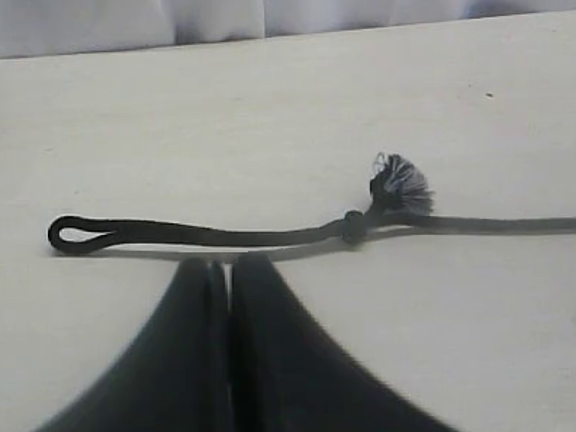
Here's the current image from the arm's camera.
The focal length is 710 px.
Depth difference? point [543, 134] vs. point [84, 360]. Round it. 16 centimeters farther.
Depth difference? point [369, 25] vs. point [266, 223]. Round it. 25 centimeters farther.
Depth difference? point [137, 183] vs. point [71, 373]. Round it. 13 centimeters farther.
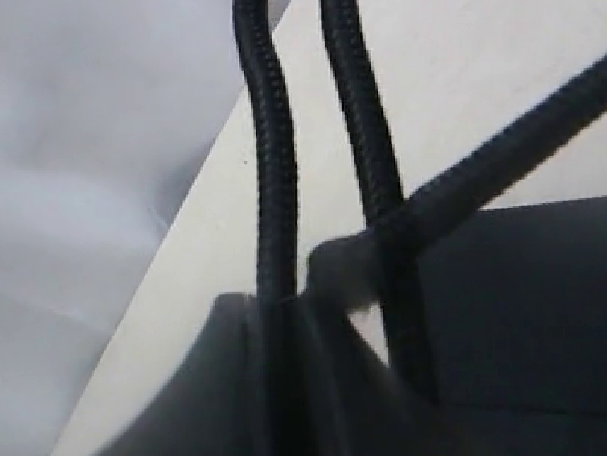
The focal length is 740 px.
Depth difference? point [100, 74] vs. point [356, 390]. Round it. 37 centimeters farther.
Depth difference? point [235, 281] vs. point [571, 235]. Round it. 21 centimeters farther.
